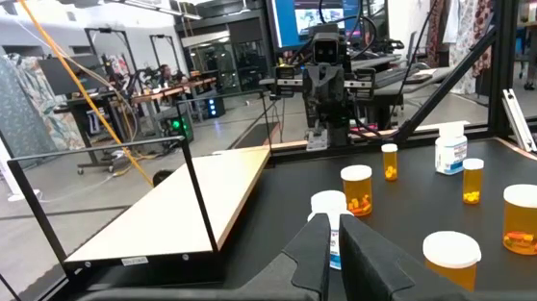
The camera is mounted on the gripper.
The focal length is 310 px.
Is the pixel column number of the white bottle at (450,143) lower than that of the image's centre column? no
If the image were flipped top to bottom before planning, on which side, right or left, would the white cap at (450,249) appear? right
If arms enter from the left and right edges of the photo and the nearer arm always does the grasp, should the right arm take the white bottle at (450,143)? yes
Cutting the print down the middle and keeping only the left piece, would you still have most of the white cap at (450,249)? no
